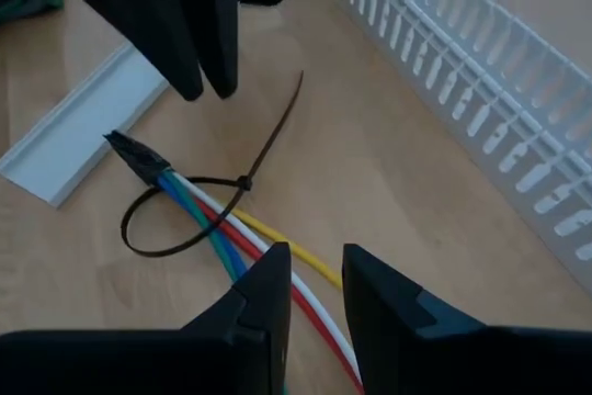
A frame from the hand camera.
In gripper coordinates, the offset from the fingertips to the slotted white channel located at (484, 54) is thirteen centimetres to the right, six centimetres up and seventeen centimetres forward.
